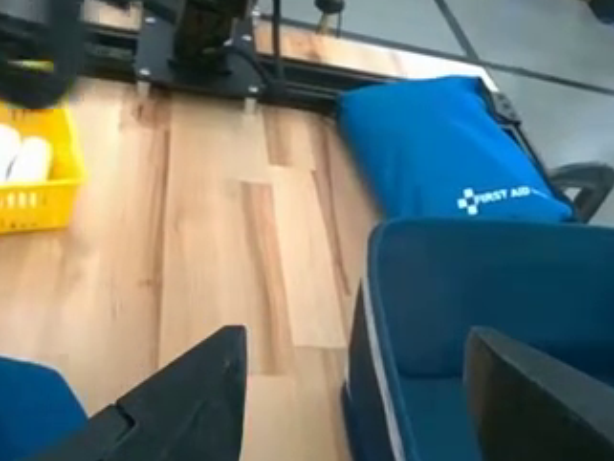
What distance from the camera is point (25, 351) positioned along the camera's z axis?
1.273ft

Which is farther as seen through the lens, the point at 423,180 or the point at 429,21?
the point at 429,21

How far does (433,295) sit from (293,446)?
0.132 meters

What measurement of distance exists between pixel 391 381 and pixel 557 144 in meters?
2.538

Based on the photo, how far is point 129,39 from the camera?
65.5 cm

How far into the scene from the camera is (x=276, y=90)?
0.660 meters

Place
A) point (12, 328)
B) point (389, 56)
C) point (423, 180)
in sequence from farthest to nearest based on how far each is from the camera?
point (389, 56), point (423, 180), point (12, 328)

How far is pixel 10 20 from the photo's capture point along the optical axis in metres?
0.165

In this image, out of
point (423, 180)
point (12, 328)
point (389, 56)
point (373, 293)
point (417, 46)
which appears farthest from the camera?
point (417, 46)

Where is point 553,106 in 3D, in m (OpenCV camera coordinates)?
(1.132, -0.569, 2.837)

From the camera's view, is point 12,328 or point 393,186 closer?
point 12,328

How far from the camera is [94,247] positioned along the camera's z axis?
463mm

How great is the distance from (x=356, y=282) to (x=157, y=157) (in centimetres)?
21.0

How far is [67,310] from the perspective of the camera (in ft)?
1.373

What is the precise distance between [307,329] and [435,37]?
284.9 cm

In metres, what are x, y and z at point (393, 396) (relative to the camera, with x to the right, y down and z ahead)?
(0.040, 0.077, 0.283)

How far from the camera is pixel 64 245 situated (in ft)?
1.498

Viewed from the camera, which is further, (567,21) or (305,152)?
(567,21)

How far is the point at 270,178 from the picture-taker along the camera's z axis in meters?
0.577

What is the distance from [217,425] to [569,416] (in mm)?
44

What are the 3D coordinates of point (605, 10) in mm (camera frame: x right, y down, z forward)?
(1887, -1390, 3908)

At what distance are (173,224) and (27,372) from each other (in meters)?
0.206

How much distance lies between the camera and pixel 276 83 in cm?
66.4
